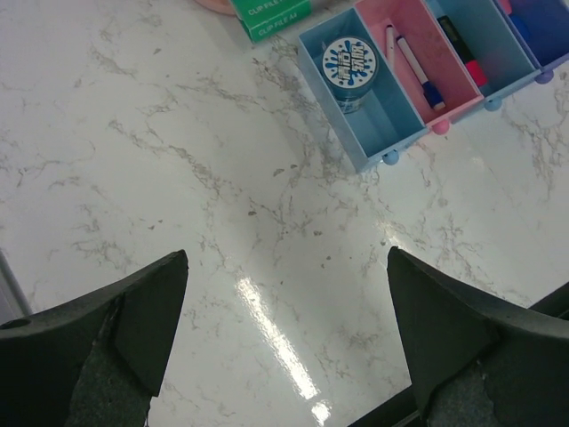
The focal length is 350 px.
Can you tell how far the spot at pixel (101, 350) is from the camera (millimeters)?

Close to 83 millimeters.

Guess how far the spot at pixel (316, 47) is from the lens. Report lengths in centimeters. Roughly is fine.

43 centimeters from the camera.

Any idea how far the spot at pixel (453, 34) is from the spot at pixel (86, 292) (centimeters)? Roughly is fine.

57 centimeters

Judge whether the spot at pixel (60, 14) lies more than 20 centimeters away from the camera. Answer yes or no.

Yes.

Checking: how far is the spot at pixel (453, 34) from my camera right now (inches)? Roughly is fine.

It's about 18 inches away.

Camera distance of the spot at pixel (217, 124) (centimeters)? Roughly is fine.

Its depth is about 45 centimeters.

